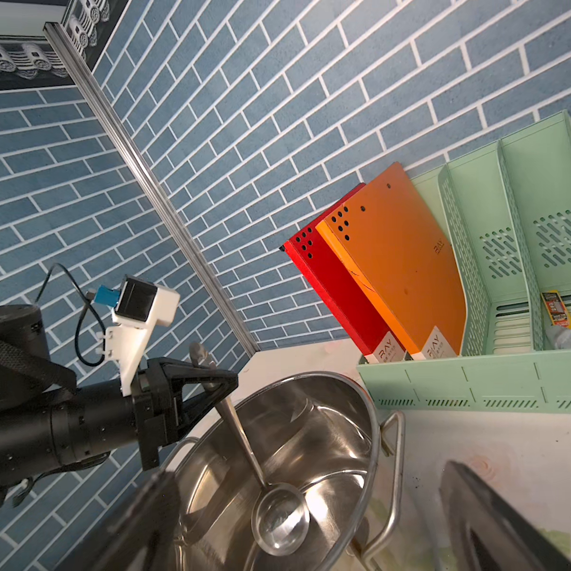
> What's the lateral misalignment of the orange folder at column 383, row 234 relative to the jaws?
11.5 centimetres right
> To get my fingers lined up with the red folder at column 313, row 256, which way and how far do I move sideways?
1.5 centimetres right
> how far in front of the tool tip is the red folder at column 313, row 256, along the approach
37.7 centimetres
> How far ahead of your fingertips is the orange folder at column 383, row 234, counting only the way the gripper faces?
38.7 centimetres
